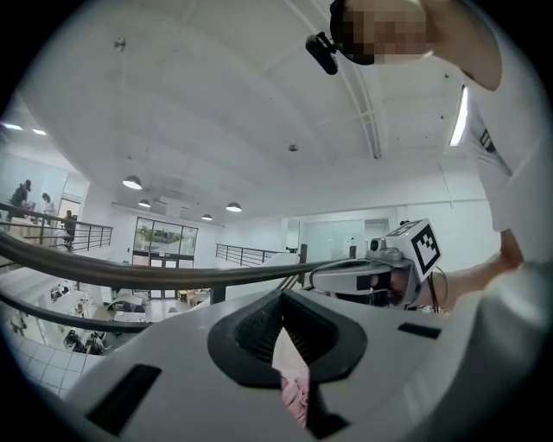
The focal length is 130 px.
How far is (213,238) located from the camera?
21.552ft

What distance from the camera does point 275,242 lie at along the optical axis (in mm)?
4669

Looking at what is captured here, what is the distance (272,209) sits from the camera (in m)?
4.601

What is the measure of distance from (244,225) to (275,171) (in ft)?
9.073

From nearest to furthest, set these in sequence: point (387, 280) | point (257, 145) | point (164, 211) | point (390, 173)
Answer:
point (387, 280) < point (390, 173) < point (257, 145) < point (164, 211)

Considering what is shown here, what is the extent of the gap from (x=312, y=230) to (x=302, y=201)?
6.255ft

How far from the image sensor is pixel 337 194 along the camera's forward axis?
3.209 m

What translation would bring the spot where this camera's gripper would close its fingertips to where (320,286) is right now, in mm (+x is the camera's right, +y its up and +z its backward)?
(50, -32, -49)

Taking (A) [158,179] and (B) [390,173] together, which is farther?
(A) [158,179]

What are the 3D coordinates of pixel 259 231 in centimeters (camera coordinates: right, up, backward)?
(-68.4, -38.4, -518.0)

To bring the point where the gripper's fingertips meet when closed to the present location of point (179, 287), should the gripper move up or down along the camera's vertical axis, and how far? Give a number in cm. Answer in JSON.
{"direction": "down", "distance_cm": 18.6}

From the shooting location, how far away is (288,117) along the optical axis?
2100 mm

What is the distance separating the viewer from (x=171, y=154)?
124.88 inches

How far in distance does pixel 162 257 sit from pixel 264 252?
5824 mm

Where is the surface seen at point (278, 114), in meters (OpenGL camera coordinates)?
(0.039, 2.192, -2.201)

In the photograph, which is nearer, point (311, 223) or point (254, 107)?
point (254, 107)

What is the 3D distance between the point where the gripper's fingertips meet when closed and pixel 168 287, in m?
0.497

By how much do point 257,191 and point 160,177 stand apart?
13.452 feet

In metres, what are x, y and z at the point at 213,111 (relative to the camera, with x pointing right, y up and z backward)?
(-1.324, 2.337, -2.104)

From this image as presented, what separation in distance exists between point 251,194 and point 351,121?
14.336 ft

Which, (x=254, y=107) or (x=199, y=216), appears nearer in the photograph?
(x=254, y=107)

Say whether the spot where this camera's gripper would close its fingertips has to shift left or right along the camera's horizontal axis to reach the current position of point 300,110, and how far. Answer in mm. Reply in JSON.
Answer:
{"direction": "right", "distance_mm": 446}

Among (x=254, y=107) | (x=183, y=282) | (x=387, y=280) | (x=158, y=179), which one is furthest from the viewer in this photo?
(x=158, y=179)

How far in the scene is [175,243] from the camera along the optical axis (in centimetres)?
608.9

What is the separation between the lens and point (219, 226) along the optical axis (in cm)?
667.5

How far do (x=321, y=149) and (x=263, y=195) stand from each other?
277.7cm

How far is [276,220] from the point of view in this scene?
478.7cm
